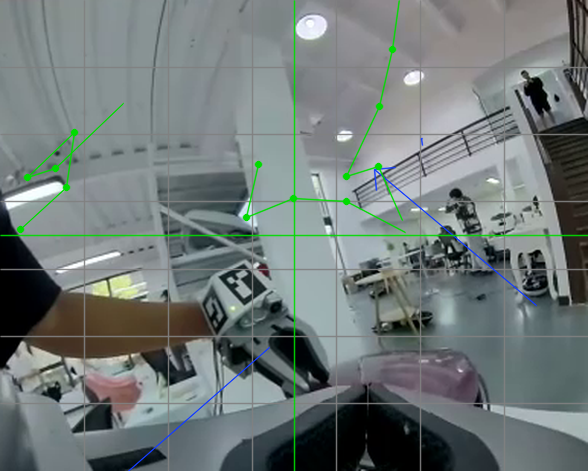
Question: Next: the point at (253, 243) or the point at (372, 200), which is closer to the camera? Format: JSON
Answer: {"estimate": "point at (253, 243)"}

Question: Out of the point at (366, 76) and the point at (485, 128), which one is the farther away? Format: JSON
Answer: {"estimate": "point at (366, 76)"}

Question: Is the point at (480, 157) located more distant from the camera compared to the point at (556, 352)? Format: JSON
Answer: {"estimate": true}

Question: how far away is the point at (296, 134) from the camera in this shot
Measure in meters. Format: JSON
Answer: {"estimate_m": 1.17}

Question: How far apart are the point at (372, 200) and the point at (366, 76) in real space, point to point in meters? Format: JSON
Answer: {"estimate_m": 3.80}

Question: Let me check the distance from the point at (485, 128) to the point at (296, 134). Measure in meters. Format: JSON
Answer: {"estimate_m": 6.24}

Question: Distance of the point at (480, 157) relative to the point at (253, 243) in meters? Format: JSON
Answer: {"estimate_m": 6.05}

